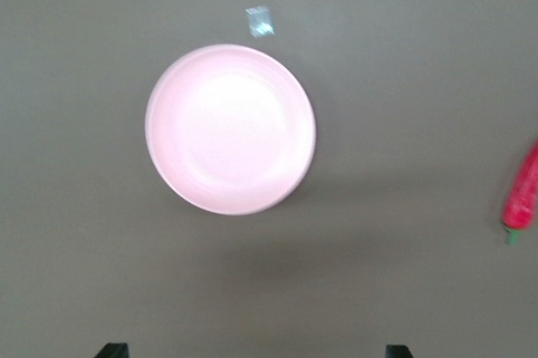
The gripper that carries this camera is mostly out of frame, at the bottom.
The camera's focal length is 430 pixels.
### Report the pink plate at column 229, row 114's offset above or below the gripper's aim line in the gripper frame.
0.123 m up

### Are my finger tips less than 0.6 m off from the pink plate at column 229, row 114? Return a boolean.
True

